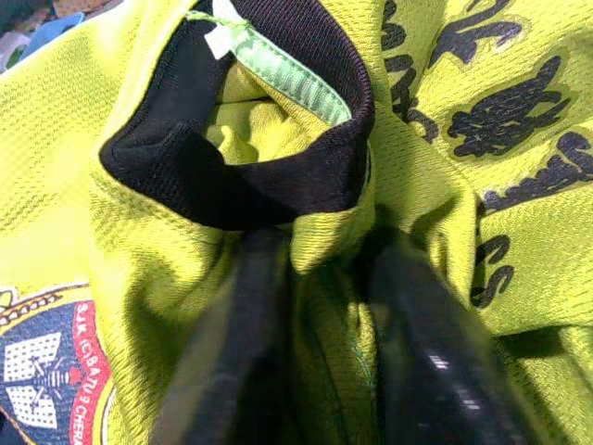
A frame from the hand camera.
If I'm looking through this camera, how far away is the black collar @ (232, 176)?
Roughly 8.1 cm
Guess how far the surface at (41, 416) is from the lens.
Roughly 8.3 cm
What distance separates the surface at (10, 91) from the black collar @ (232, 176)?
Roughly 7.0 cm
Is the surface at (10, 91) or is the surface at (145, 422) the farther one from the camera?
The surface at (10, 91)
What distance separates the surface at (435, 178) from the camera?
Roughly 9.5 cm
